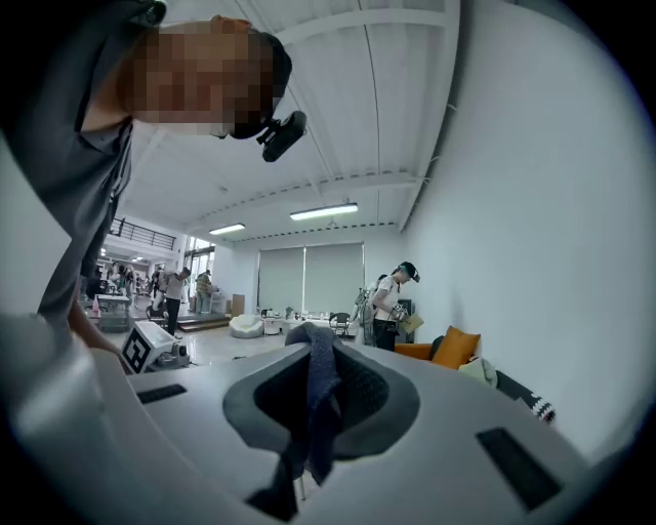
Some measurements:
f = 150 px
Query: Depth to pixel <344, 154>, please. No need to be exact. Tell me briefly.
Result: Roughly 6 ft.
Query: Okay, pixel <396, 211> versus pixel <317, 177>: which one's closer to the camera? Tell me briefly.
Result: Pixel <317, 177> is closest.
Query: Estimate the true distance between pixel <248, 192> and pixel <317, 177>. No need to be exact. Tell me briefly.
Result: Roughly 4 ft.
Query: What's the depth of pixel <445, 210> in this frame? No need to be exact. Tell me briefly.
Result: That's 5 ft.
